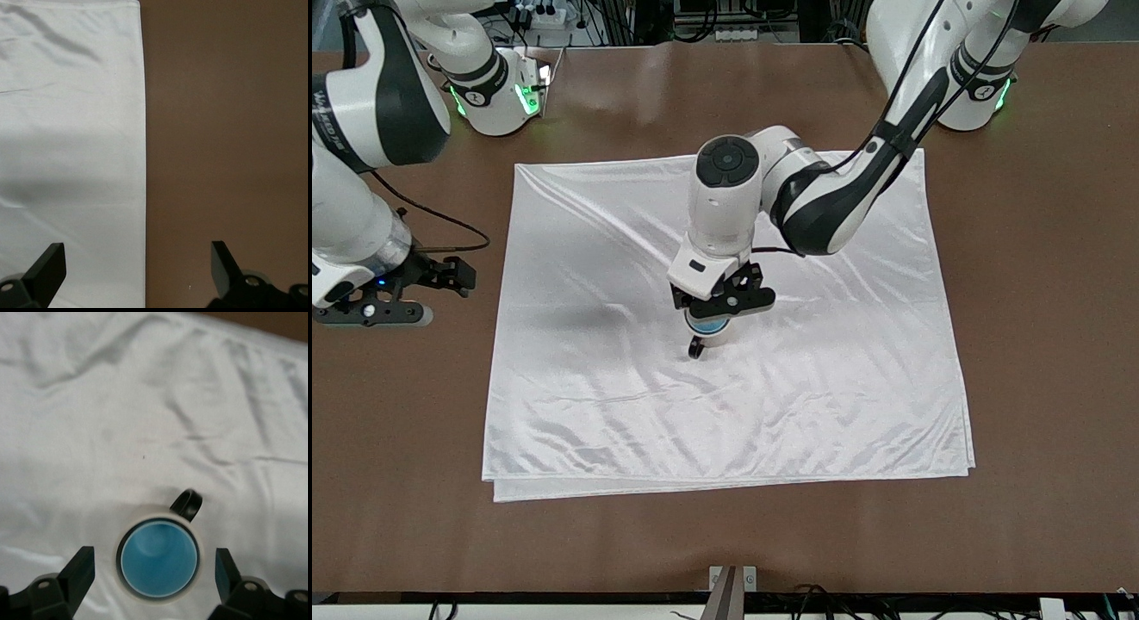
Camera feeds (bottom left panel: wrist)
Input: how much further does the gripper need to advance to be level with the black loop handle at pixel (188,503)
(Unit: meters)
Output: Looks like 0.11 meters.
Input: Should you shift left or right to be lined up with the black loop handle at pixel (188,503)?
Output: Right, no doubt.
